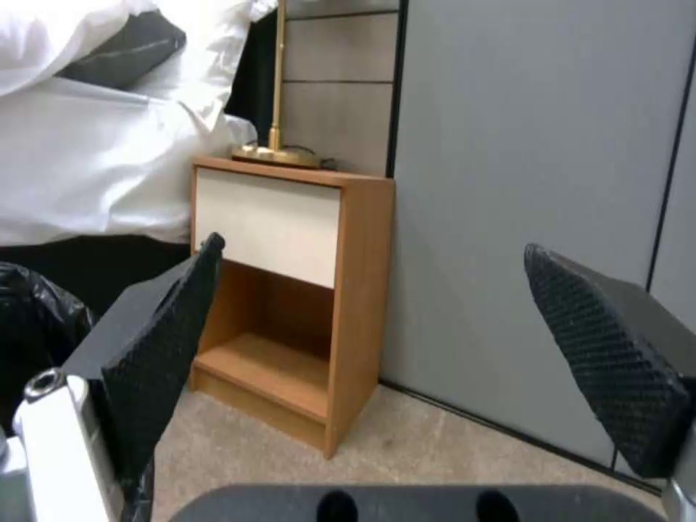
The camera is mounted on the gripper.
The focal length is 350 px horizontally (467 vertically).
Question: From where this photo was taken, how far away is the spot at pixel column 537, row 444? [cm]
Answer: 77.7 cm.

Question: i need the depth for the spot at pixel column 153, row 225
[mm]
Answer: 705 mm.

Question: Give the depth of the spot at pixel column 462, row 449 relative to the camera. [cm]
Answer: 72.6 cm.

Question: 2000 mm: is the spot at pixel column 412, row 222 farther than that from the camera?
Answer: No.

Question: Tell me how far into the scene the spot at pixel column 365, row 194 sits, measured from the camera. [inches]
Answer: 27.5 in.

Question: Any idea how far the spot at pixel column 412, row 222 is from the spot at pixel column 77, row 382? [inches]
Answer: 32.7 in.

